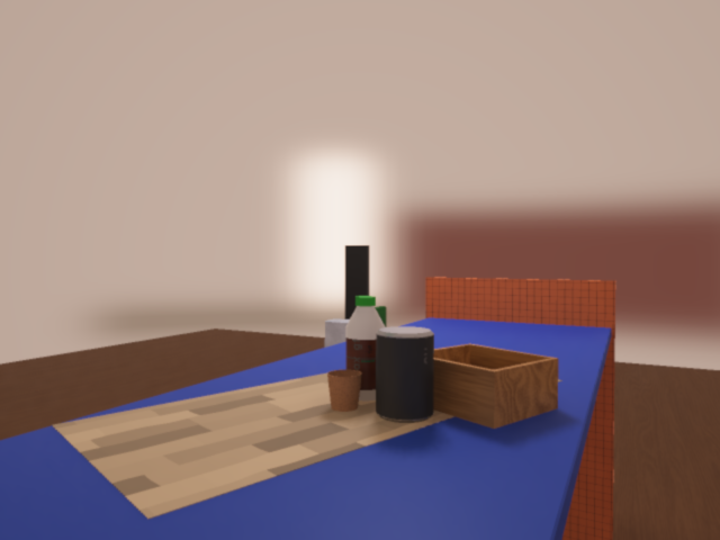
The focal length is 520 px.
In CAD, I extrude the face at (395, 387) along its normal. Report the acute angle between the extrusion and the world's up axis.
~90 deg
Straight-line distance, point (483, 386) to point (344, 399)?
~18.0 centimeters
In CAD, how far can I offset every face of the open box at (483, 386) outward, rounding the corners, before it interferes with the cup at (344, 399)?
~6.9 centimeters
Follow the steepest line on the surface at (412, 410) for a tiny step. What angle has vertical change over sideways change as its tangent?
~90 deg
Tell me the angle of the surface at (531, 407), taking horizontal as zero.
~90 deg
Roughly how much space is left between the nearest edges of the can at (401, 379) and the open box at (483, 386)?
~0.9 centimeters
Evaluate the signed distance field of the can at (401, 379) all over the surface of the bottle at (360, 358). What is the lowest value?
~4.2 centimeters
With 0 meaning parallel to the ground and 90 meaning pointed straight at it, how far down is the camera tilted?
~1 deg
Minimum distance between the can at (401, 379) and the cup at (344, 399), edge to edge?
~2.4 centimeters
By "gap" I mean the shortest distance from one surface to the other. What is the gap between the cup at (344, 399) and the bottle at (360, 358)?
~1.7 centimeters
